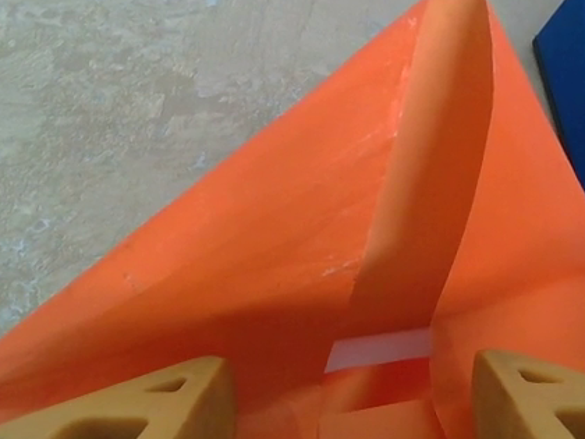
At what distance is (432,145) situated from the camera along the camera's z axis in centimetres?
8.9

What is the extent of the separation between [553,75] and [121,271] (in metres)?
0.335

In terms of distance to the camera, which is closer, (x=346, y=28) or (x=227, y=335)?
(x=227, y=335)

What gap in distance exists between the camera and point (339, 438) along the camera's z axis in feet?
0.322

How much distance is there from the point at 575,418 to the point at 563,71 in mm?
316

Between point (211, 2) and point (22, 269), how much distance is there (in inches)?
7.47

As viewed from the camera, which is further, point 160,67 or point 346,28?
point 346,28

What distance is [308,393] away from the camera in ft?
0.323

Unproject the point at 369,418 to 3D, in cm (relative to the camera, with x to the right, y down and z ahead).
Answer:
(1.4, 3.5, 9.8)

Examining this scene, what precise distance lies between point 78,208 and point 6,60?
3.84 inches

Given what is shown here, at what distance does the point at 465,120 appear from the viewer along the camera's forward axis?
9.1cm

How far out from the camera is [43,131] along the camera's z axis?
0.282 m

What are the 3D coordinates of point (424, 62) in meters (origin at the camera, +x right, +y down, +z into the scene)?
(0.022, -0.026, 0.086)

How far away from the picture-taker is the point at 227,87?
310mm

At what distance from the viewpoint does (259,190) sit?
89mm

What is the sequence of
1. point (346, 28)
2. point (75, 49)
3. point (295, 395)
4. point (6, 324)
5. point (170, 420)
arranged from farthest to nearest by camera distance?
point (346, 28) → point (75, 49) → point (6, 324) → point (295, 395) → point (170, 420)

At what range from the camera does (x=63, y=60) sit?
0.301m

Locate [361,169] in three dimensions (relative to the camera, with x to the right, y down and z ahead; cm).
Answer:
(1.1, -0.8, 8.7)

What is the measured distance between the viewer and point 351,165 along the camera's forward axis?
87mm

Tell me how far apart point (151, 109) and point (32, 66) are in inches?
2.62

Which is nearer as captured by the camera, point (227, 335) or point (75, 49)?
point (227, 335)

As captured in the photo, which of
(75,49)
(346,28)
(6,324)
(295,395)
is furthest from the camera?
(346,28)

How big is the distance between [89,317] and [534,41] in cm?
36.7
